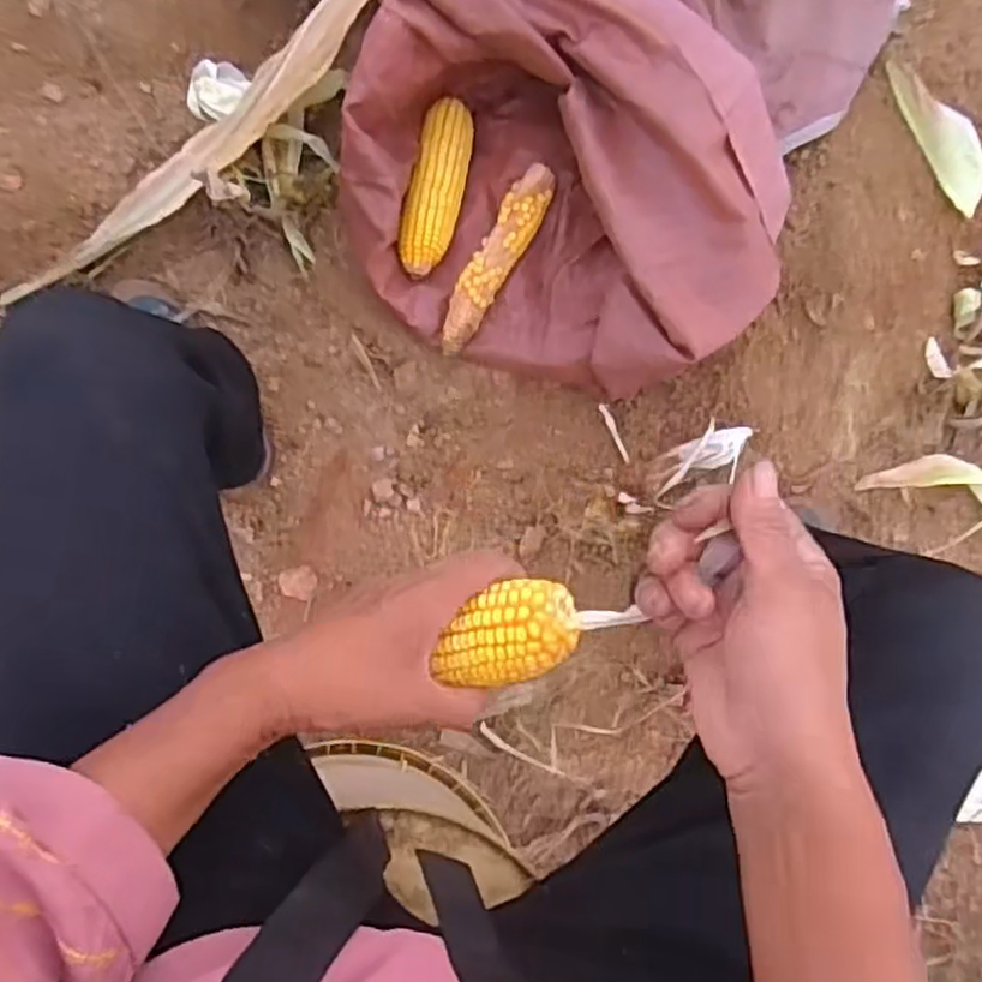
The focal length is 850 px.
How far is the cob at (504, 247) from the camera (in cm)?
84.1
